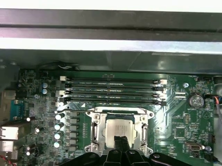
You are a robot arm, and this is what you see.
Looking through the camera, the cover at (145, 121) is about 202 millimeters away.
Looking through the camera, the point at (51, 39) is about 63 millimeters away.
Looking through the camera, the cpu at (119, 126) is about 199 millimeters away.
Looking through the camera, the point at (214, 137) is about 202 millimeters away.
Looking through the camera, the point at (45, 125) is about 210 millimeters away.
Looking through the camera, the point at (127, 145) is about 131 millimeters away.
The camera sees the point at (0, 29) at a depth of 63 millimeters.
